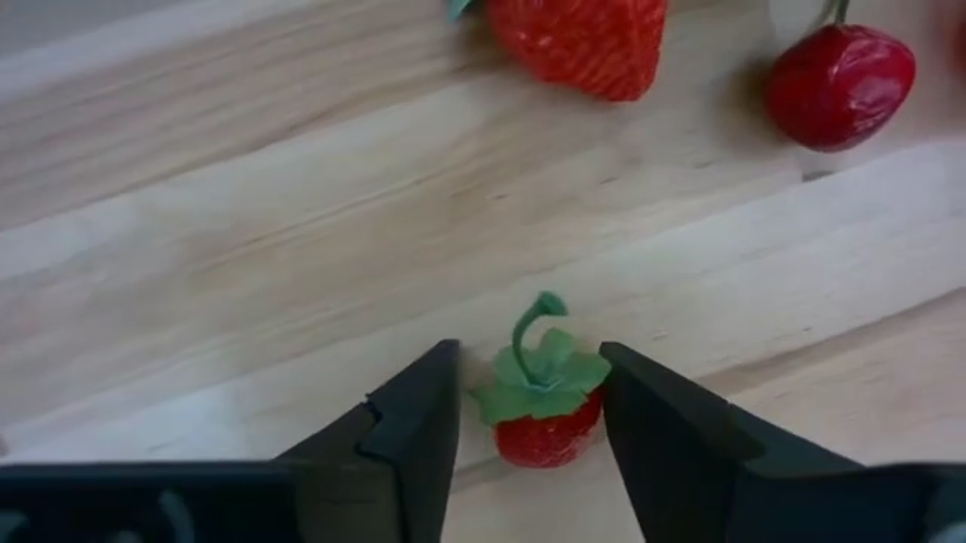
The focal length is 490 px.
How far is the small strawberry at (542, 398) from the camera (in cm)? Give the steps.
Physical size ≈ 2.9 cm
Edge pixels: (503, 458), (575, 348)
Size in pixels = √((575 − 503)² + (458 − 348)²) = 131 px
Distance from the camera = focal length × physical size / size in pixels = 490 × 2.9 / 131 = 10.8 cm
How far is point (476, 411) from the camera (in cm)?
11.4
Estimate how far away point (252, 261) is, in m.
0.10
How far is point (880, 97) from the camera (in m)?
0.09
